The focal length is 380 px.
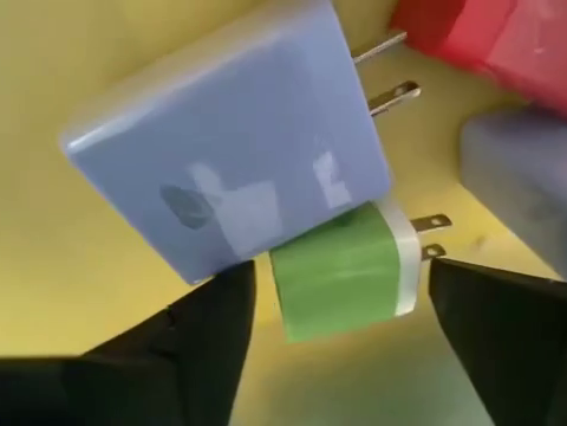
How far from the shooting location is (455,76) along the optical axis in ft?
0.35

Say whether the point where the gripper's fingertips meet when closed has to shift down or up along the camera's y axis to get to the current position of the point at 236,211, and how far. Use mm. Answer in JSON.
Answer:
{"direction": "up", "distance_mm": 18}

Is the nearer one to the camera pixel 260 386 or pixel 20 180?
pixel 20 180

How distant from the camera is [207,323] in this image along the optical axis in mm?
72

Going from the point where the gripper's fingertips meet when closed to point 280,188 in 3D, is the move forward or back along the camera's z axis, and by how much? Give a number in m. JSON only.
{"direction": "back", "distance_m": 0.027}

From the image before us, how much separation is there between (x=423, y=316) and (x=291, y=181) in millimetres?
107

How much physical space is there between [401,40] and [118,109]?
0.06m

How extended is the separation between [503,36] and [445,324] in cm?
6.7

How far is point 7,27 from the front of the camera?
8.1 centimetres

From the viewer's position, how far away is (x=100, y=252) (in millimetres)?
114

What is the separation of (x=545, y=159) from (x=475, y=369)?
2.15 inches

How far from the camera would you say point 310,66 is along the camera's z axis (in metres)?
0.07

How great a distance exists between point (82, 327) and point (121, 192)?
0.07 metres

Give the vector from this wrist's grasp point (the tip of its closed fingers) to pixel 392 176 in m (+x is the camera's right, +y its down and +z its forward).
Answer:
(0.017, -0.029, 0.012)

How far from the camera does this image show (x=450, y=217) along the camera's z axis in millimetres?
135

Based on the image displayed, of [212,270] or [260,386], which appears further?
[260,386]

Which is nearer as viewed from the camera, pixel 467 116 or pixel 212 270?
pixel 212 270

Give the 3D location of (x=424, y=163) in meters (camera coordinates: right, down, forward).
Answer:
(0.045, -0.016, 0.120)

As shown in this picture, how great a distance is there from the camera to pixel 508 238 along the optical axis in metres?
0.15

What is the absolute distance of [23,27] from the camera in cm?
8.2

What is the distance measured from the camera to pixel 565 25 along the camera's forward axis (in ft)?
0.24

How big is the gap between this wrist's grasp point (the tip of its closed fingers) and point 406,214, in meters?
0.04

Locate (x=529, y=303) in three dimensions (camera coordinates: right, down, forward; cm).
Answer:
(4.5, 1.6, 6.6)

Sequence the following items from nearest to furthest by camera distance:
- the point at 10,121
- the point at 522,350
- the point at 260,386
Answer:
1. the point at 522,350
2. the point at 10,121
3. the point at 260,386

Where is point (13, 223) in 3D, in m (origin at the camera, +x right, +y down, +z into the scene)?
(-0.070, 0.003, 0.104)

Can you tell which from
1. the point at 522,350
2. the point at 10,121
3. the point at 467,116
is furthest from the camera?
the point at 467,116
